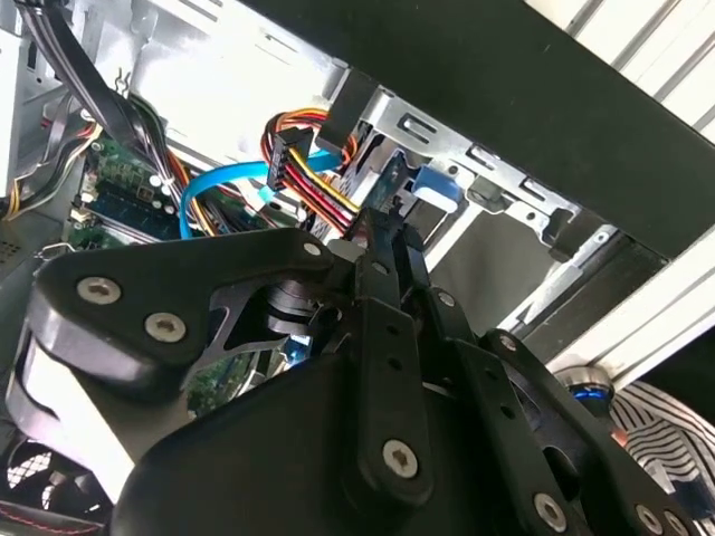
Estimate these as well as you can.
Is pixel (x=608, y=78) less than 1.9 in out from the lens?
No
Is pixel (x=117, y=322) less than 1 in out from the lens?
No
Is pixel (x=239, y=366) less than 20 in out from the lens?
Yes
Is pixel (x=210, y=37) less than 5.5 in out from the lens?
No
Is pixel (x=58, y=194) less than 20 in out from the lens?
Yes
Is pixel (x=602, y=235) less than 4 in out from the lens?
No
